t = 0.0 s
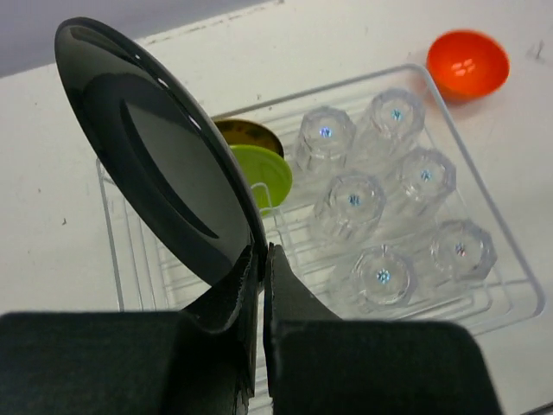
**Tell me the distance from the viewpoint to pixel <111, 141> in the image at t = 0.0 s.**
~18.8 cm

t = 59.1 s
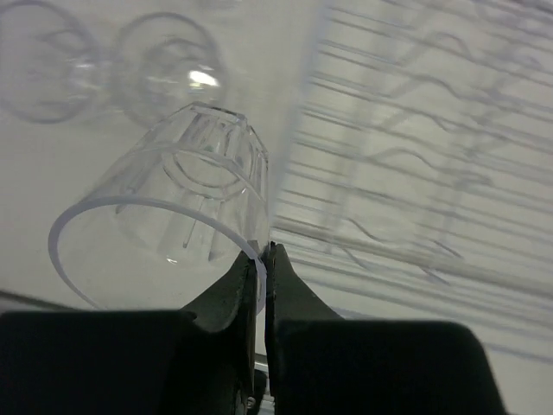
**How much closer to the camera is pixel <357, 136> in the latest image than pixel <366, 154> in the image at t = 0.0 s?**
6.7 cm

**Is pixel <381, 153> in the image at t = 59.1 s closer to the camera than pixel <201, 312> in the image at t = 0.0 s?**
no

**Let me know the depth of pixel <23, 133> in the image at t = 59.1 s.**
~33.6 cm

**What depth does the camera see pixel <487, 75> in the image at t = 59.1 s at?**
~32.9 cm

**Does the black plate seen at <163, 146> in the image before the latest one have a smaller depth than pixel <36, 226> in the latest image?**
yes

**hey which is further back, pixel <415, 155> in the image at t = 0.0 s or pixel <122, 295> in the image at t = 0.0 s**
pixel <122, 295> in the image at t = 0.0 s

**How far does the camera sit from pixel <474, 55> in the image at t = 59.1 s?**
~32.5 cm

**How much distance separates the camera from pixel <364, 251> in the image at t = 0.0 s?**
~34.1 cm

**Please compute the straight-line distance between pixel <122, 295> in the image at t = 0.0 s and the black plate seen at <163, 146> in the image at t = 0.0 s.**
~34.2 cm

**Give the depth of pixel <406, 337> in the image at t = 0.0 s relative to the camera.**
~3.4 cm

